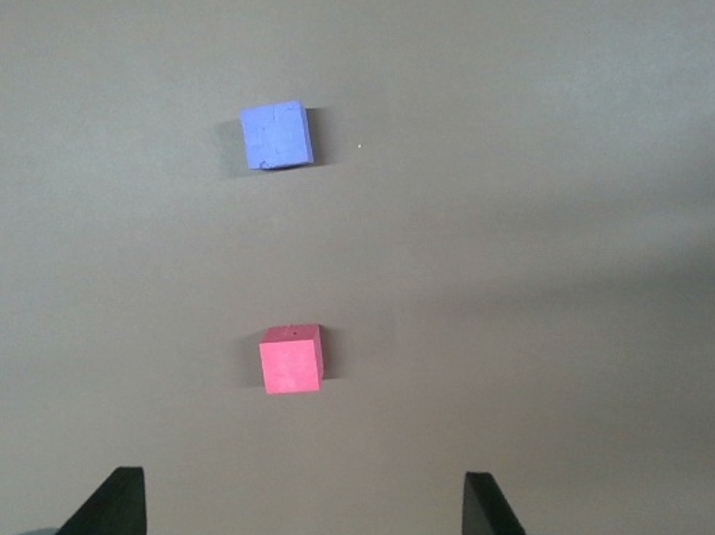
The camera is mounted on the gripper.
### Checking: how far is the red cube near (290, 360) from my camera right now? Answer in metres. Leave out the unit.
0.579

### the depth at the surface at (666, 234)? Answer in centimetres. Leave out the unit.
61.0

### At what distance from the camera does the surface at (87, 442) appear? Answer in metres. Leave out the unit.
0.660

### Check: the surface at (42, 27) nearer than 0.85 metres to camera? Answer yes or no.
Yes

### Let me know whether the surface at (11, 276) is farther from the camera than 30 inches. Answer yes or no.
No

